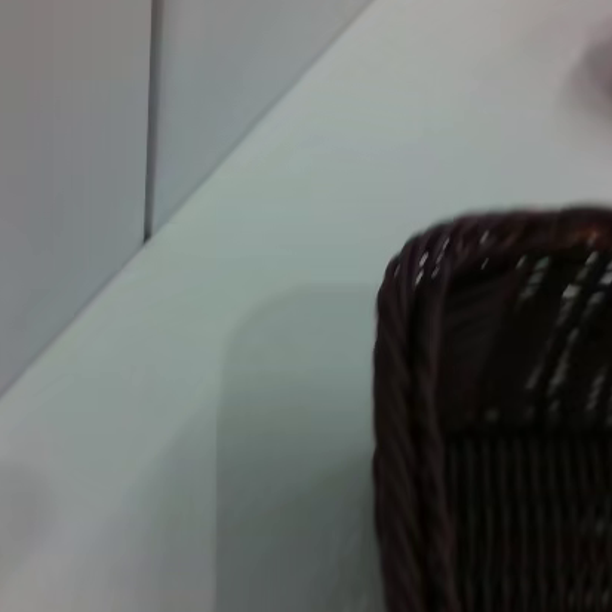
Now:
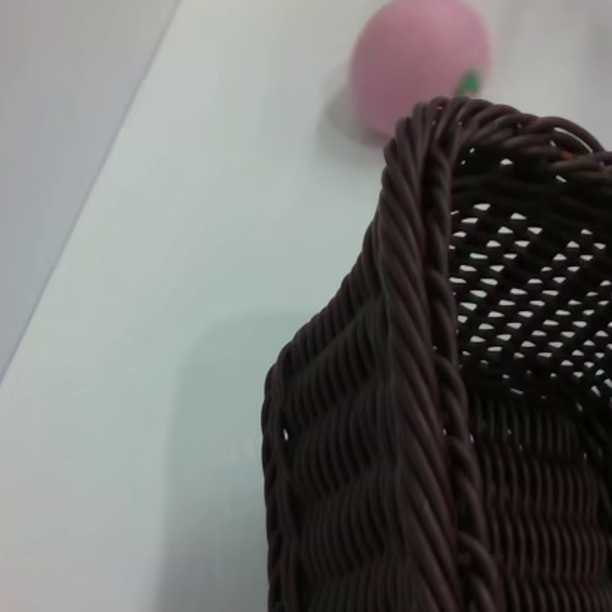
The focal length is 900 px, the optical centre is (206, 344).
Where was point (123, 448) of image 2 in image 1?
[284, 310]
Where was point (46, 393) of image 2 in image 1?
[222, 232]
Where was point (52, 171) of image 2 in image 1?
[304, 12]
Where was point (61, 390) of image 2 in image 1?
[237, 235]
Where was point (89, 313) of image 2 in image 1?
[284, 171]
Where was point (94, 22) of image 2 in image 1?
out of view
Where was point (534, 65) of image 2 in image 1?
out of view
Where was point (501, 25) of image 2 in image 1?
out of view
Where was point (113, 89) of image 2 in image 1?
out of view
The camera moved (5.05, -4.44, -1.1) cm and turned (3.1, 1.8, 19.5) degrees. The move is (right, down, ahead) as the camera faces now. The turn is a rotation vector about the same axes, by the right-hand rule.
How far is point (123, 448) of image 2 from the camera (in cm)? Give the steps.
Same point in image 1: (284, 310)
Lens distortion: small
Without the rotation = (284, 310) rotated by (-3.1, -1.8, -19.5) degrees = (248, 339)
Shift in x = 248 - 123 = 125 px
Pixels from centre = 248 - 206 = 42 px
Depth = (focal length * move right - pixels from centre * move ahead) / shift = (900 * 5.05 - 42 * (-1.1)) / 125 = (4545 - (-46.2)) / 125 = 4591.2 / 125 = 36.7 cm
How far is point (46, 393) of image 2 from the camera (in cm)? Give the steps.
Same point in image 1: (222, 232)
Lens distortion: small
Without the rotation = (222, 232) rotated by (-3.1, -1.8, -19.5) degrees = (164, 286)
Shift in x = 164 - 46 = 118 px
Pixels from centre = 164 - 206 = -42 px
Depth = (focal length * move right - pixels from centre * move ahead) / shift = (900 * 5.05 - (-42) * (-1.1)) / 118 = (4545 - 46.2) / 118 = 4498.8 / 118 = 38.1 cm
